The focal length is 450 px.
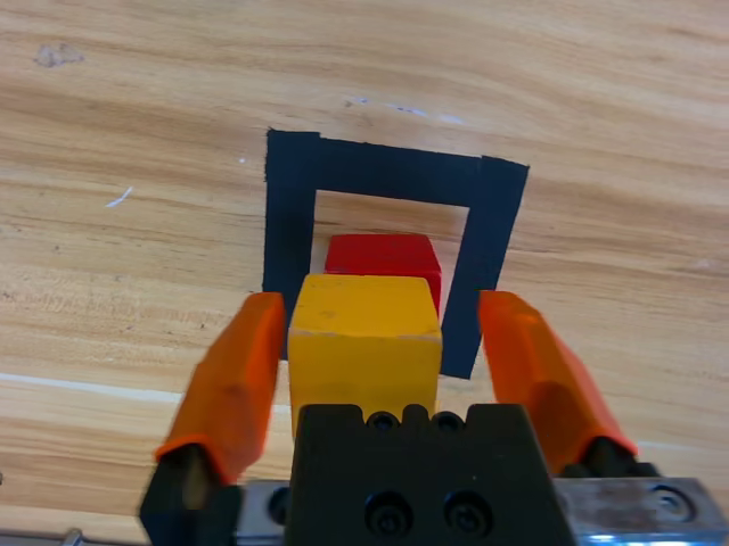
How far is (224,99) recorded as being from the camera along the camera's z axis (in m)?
0.165

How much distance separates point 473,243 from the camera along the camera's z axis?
18.8 centimetres

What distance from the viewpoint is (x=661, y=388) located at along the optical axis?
218 mm

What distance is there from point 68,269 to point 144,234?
0.129 feet

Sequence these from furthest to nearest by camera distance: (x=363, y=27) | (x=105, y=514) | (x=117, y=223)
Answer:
(x=105, y=514)
(x=117, y=223)
(x=363, y=27)

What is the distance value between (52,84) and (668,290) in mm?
264

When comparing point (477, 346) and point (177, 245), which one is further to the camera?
point (477, 346)

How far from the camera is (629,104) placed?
0.165 metres

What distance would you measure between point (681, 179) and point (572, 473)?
0.489 feet

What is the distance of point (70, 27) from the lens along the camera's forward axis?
155 millimetres

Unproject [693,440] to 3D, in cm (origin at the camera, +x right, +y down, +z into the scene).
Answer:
(17.3, 8.3, 23.2)

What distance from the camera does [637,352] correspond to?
0.210 m

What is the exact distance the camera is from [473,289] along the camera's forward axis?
0.196 metres

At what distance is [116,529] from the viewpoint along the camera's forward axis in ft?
0.847

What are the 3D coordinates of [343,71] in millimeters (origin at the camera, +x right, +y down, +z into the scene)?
(-8, -77, 161)

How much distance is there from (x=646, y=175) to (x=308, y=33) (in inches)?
5.56

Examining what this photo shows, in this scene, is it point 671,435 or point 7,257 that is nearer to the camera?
point 7,257

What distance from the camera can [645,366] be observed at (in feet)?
0.698

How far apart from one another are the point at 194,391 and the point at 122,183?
11.7cm

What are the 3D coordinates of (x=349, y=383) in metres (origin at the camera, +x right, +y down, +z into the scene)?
(-0.004, 0.027, 0.117)

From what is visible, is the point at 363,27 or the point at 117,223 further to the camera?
the point at 117,223

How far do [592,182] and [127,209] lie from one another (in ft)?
0.620

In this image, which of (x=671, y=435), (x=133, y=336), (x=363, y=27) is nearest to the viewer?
(x=363, y=27)
